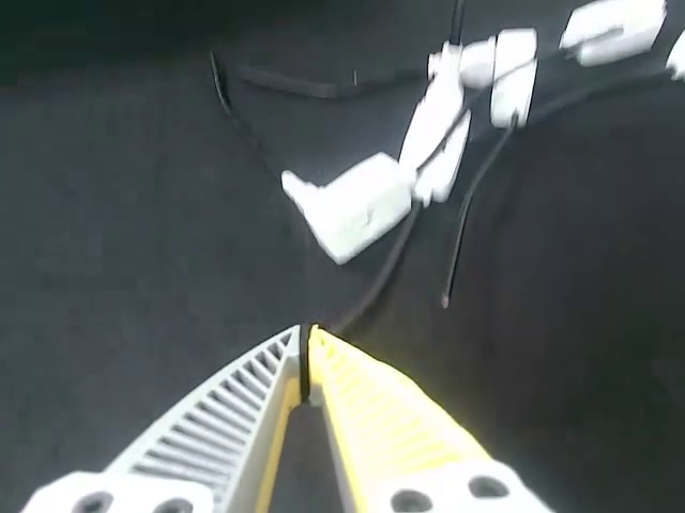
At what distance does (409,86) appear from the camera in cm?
29.5

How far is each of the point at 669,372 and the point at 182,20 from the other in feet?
1.172

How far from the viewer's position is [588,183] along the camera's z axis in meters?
0.248

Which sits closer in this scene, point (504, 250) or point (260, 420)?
point (260, 420)

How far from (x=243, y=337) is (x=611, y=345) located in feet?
0.522

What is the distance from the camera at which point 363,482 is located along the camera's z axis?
0.078 metres

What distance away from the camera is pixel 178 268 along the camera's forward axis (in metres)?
0.245

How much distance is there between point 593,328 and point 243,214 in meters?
0.174

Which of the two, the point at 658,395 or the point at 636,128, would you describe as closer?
the point at 658,395

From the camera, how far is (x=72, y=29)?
0.355 metres

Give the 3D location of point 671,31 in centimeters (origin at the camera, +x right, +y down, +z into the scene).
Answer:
(21.2, -13.7, 30.0)

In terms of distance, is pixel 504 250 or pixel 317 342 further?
pixel 504 250

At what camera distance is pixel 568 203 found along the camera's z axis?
243mm

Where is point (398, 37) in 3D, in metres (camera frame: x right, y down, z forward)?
(0.044, -0.139, 0.319)

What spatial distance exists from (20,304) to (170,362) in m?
0.088

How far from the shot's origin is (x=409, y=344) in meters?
0.214

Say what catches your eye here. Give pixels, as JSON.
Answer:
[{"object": "black cable", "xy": [384, 277]}]

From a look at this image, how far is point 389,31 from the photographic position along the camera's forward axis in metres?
0.323
